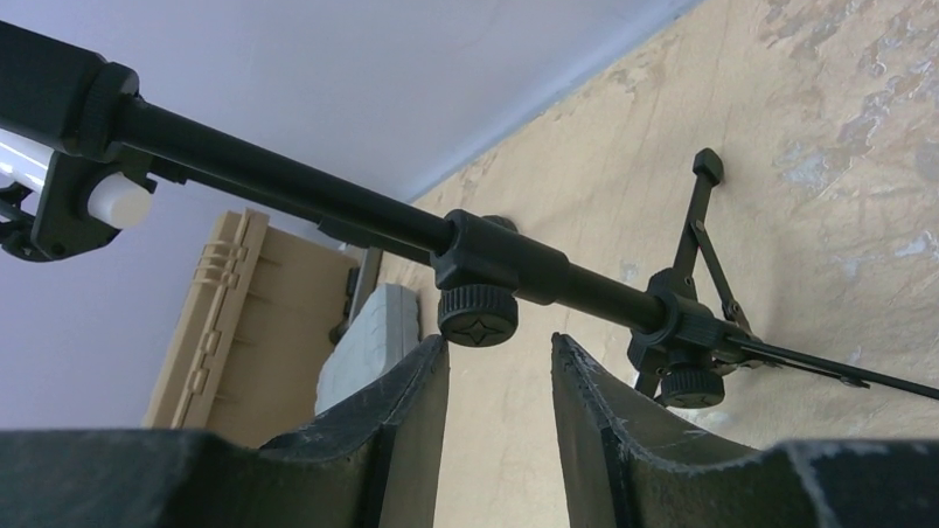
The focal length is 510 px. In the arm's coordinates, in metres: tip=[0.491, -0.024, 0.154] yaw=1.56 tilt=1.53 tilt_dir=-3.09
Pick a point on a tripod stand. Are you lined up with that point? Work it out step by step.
Tripod stand: at (500, 263)
Where the gripper would land if lowered vertically: (761, 461)
Error right in the image: about 0.021 m (as if seen from straight overhead; perspective puts the point's pixel left of the landing spot)
Error up in the image: about 0.019 m
Image right, in the arm's axes = (cos(yaw), sin(yaw)) = (cos(1.56), sin(1.56)) = (0.011, 1.000)
Image up, in the arm's axes = (-sin(yaw), cos(yaw)) = (-1.000, 0.011)
Move = error right * image right + error up * image up = 0.021 * (0.011, 1.000) + 0.019 * (-1.000, 0.011) = (-0.019, 0.021) m
Goal = tip + move = (0.491, -0.024) + (-0.019, 0.021) = (0.472, -0.003) m
Length of the move = sqrt((-0.019)^2 + 0.021^2) = 0.028 m
Lined up (within 0.02 m)? 0.028 >= 0.02, so no
